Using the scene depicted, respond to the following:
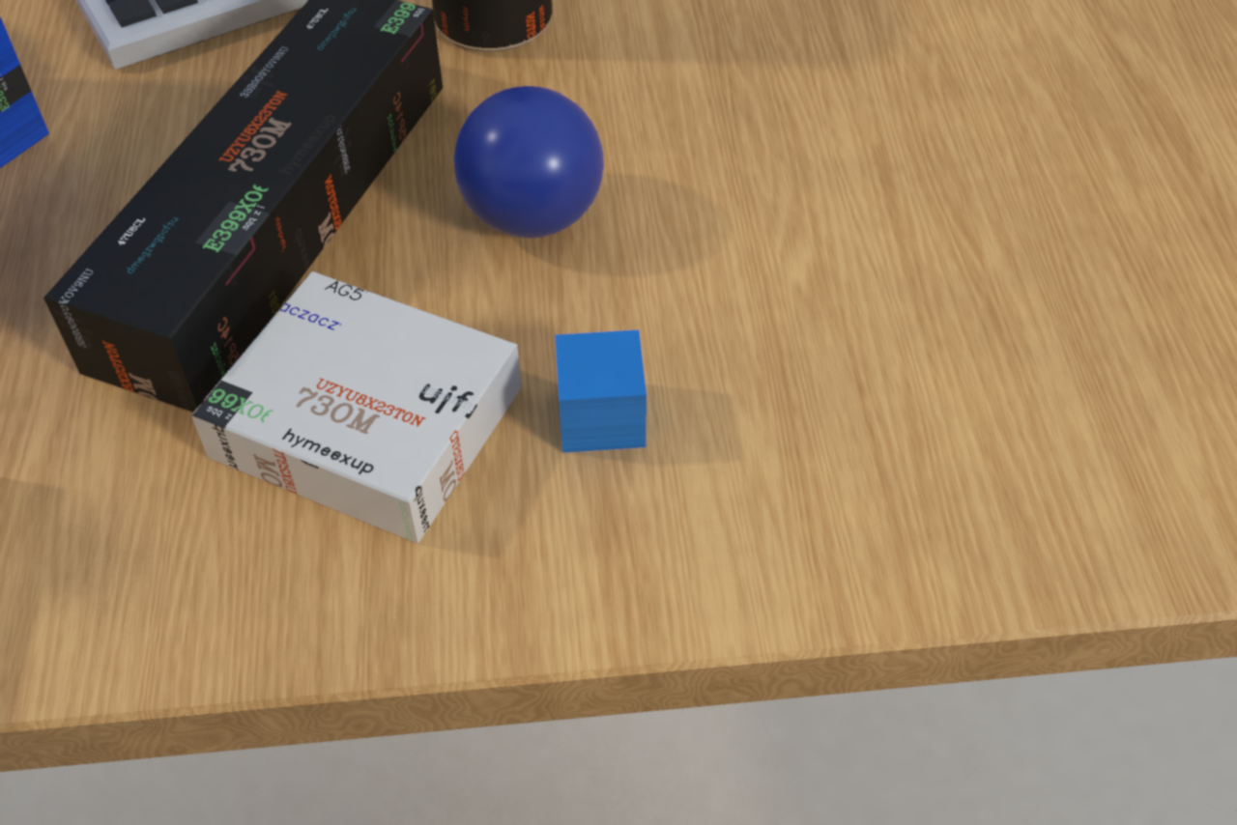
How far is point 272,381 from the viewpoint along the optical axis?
472 mm

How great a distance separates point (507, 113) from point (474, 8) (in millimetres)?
112

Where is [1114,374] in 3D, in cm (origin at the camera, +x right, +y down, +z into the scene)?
(17.8, -1.4, 50.4)

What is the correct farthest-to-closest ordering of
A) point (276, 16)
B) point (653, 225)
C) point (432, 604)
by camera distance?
point (276, 16), point (653, 225), point (432, 604)

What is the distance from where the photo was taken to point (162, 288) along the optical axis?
0.48m

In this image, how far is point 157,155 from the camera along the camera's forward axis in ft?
1.91

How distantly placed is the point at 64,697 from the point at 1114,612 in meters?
0.33

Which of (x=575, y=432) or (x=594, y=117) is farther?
(x=594, y=117)

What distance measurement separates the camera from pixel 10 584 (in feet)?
1.49

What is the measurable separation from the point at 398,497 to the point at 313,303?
9.1cm

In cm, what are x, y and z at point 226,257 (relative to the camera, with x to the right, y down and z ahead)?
(-13.5, -5.3, 48.5)

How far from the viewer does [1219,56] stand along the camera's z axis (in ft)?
2.02

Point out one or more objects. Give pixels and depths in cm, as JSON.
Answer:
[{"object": "cube", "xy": [601, 390], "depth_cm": 46.4}, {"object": "box", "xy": [247, 200], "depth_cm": 50.3}]

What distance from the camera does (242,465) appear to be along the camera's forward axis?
1.559 feet

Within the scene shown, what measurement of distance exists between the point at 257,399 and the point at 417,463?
6.1 cm

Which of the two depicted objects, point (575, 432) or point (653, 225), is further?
point (653, 225)

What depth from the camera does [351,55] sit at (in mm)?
554

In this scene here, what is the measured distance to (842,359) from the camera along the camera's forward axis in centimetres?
50.9
